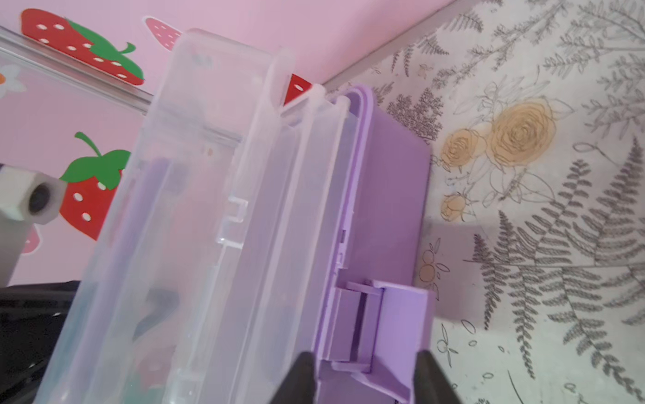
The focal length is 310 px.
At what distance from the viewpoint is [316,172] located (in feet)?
0.563

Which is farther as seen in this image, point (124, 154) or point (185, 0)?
point (124, 154)

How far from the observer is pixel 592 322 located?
12.0 centimetres

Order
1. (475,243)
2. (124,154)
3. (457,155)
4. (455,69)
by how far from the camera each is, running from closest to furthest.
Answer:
(475,243) < (457,155) < (455,69) < (124,154)

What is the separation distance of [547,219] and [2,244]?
31.6 centimetres

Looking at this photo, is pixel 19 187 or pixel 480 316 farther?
pixel 19 187

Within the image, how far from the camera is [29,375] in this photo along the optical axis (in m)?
0.189

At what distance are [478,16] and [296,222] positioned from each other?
20.1 cm

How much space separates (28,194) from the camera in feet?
0.758

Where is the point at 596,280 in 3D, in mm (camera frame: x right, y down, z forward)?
(120, 33, 122)

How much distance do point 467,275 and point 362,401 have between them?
8.9 cm

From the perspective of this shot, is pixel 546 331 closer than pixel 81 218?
Yes

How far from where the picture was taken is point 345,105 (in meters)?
0.174

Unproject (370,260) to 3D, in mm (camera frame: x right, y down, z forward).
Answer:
(29, 32, 182)

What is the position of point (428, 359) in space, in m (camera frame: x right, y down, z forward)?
(0.030, 0.042, 0.086)

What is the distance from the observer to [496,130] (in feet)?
0.598

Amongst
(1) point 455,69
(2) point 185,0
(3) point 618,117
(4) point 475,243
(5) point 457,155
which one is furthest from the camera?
(2) point 185,0

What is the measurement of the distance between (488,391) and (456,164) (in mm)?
125

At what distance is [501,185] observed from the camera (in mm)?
171

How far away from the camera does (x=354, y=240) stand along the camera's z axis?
0.175 metres

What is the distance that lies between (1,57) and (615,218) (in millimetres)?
852

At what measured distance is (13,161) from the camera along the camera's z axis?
605 millimetres

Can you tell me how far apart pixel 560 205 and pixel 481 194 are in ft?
0.147
